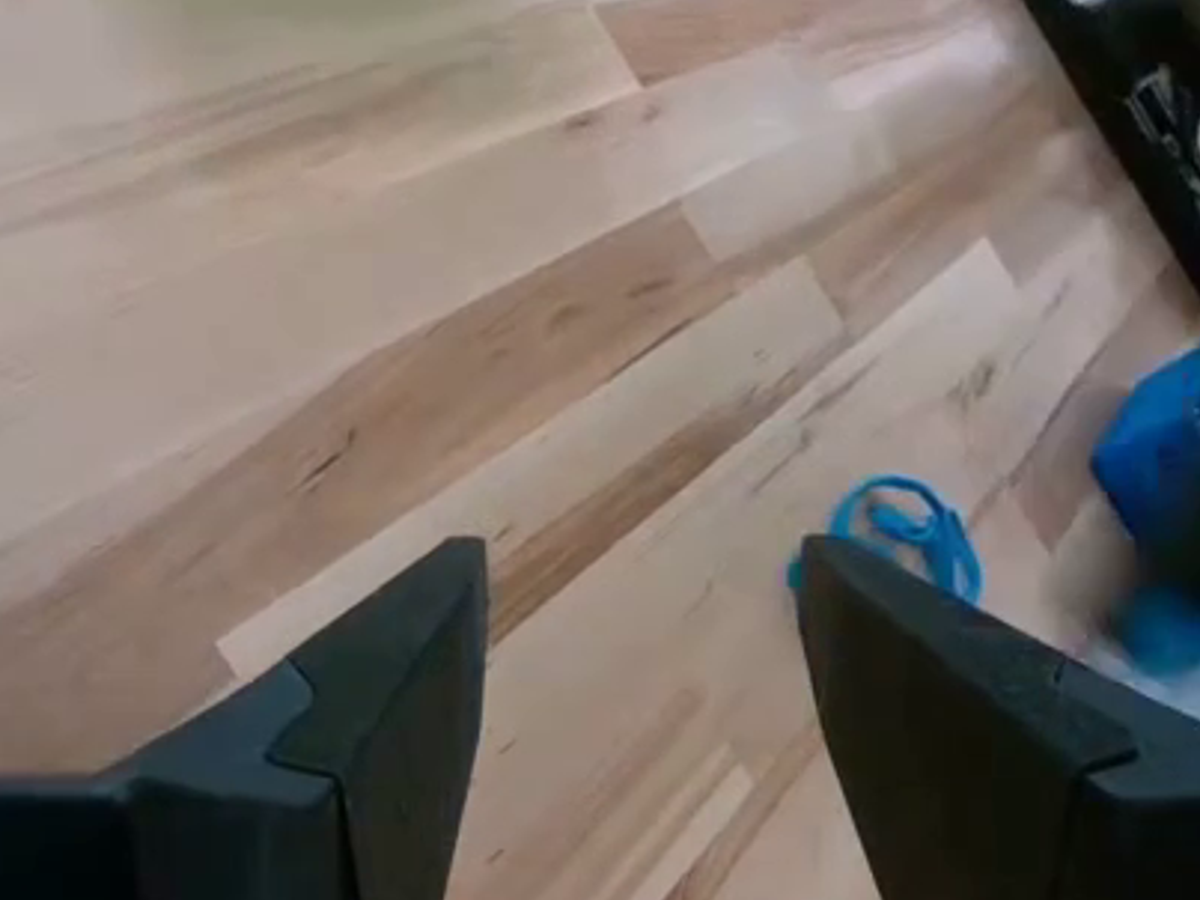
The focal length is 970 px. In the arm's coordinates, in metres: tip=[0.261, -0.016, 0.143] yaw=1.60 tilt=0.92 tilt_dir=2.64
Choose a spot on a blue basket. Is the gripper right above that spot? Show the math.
Blue basket: at (1162, 439)
Spot straight below the gripper: (252, 711)
Error right in the picture ≈ 0.393 m
Error up in the picture ≈ 0.141 m
Picture right, in the arm's axes = (cos(yaw), sin(yaw)) = (cos(1.60), sin(1.60)) = (-0.029, 1.000)
Picture up, in the arm's axes = (-sin(yaw), cos(yaw)) = (-1.000, -0.029)
Move = error right × picture right + error up × picture up = 0.393 × (-0.029, 1.000) + 0.141 × (-1.000, -0.029) = (-0.152, 0.389) m
Goal = tip + move = (0.261, -0.016) + (-0.152, 0.389) = (0.109, 0.373) m
Length of the move = √((-0.152)² + 0.389²) = 0.418 m
Lined up (within 0.02 m)? 0.418 ≥ 0.02, so no
